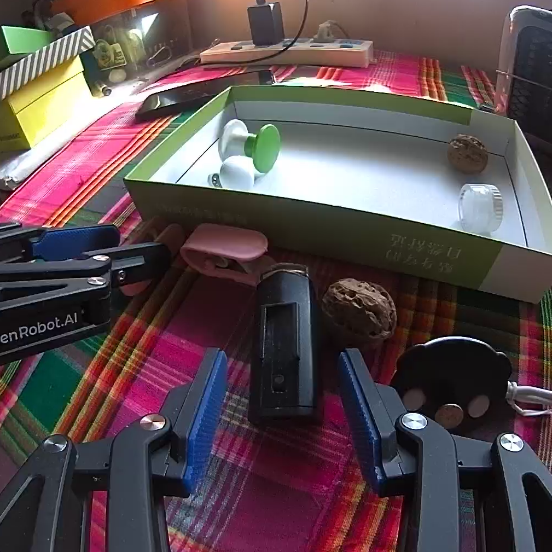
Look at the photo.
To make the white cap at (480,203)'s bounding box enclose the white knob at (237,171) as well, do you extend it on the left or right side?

Left

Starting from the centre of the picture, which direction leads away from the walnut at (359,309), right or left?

Left

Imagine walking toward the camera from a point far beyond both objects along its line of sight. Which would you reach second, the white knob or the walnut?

The walnut

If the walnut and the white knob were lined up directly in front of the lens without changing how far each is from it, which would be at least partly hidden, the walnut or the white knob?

The white knob

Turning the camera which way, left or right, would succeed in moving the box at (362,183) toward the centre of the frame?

Right

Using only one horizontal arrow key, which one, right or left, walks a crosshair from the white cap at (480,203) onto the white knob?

Left

